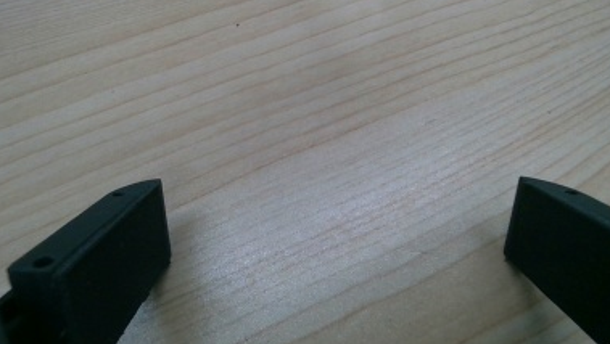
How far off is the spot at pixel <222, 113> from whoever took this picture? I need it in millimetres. 126
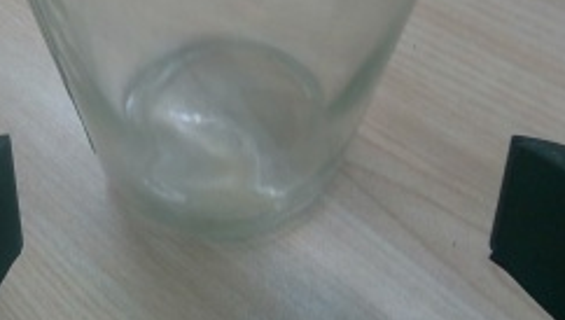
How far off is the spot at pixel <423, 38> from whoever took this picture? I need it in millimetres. 196
